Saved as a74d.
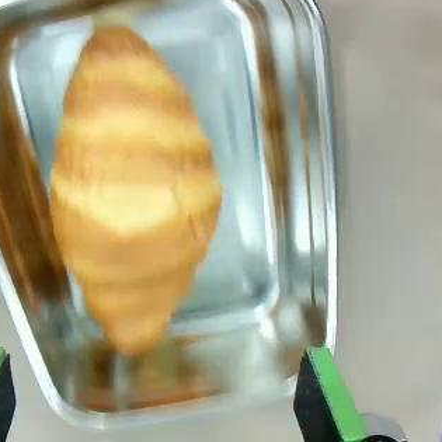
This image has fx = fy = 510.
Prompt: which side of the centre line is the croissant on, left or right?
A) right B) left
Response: B)

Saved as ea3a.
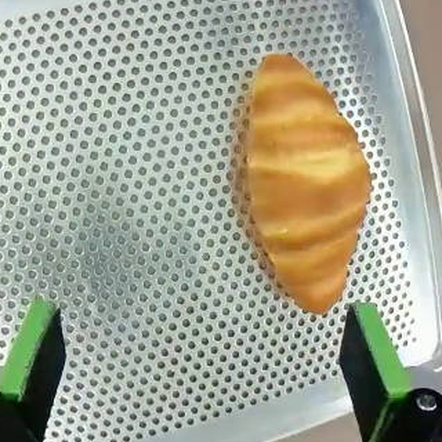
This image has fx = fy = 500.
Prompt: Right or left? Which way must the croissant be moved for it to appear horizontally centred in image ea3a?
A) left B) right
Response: A)

